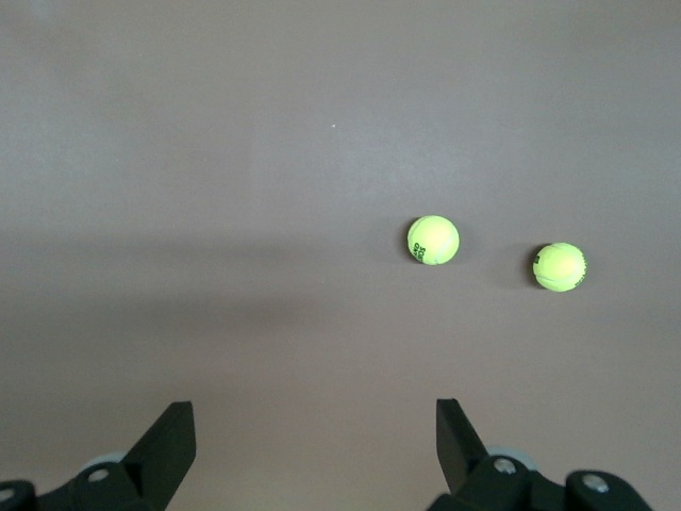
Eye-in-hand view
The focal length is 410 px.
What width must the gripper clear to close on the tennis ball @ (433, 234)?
About 0.068 meters
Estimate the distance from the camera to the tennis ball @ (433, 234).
About 0.550 meters
